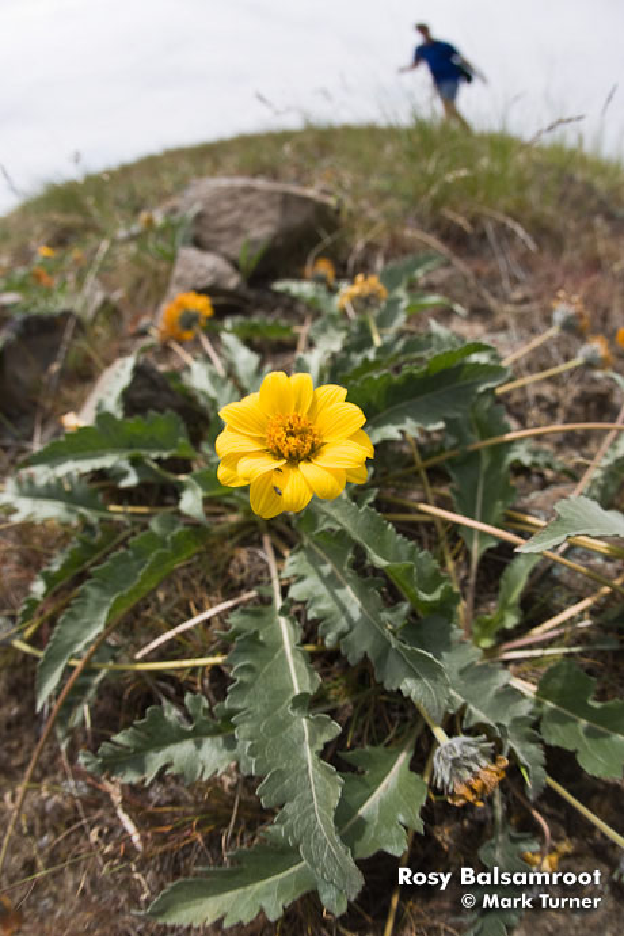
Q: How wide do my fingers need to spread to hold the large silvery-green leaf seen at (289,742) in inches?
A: 1.3
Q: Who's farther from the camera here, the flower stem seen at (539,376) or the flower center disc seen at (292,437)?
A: flower stem
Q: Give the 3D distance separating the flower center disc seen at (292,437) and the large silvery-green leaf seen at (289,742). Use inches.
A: 4.0
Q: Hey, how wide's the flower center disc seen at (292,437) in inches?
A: 0.7
